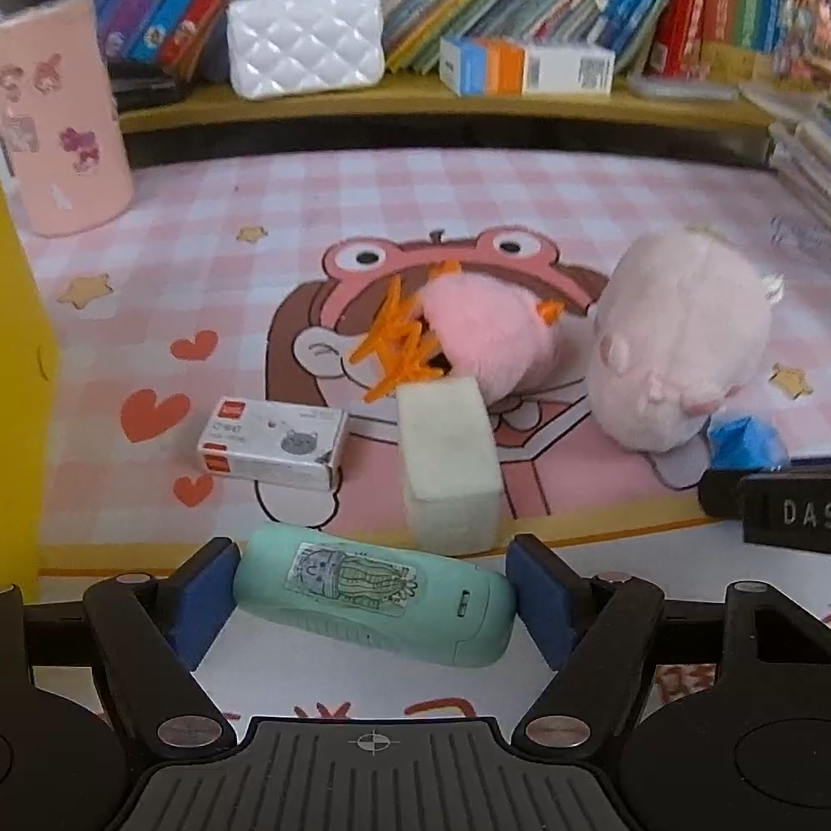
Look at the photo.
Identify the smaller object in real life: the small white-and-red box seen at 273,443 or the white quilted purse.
the small white-and-red box
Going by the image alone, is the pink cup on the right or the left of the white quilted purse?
left
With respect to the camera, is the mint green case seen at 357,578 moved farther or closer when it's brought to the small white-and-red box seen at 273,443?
farther
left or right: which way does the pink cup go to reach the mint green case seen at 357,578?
right
